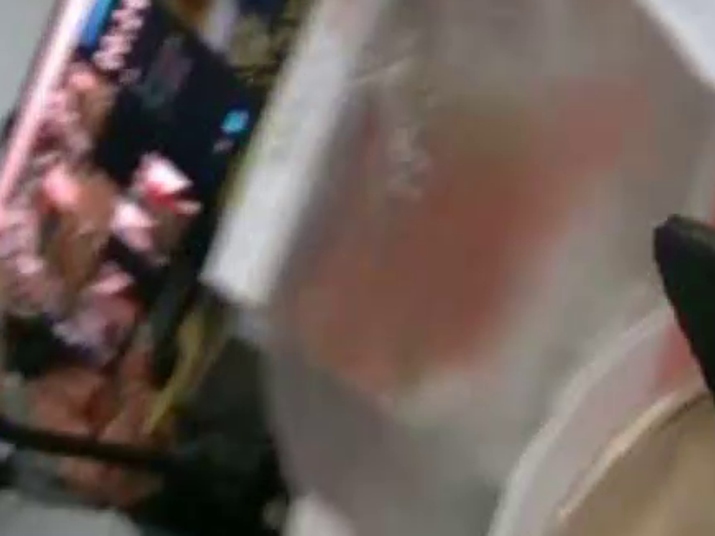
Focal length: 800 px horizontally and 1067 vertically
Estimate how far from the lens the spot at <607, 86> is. Approximately 49.4 centimeters
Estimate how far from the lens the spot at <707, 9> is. Approximately 30.1 centimeters
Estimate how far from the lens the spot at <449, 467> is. Approximately 51.4 centimeters
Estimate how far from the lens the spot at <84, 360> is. Approximately 156.8 centimeters
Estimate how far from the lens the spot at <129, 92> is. Approximately 129.6 centimeters
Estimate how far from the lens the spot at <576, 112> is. Approximately 50.2 centimeters
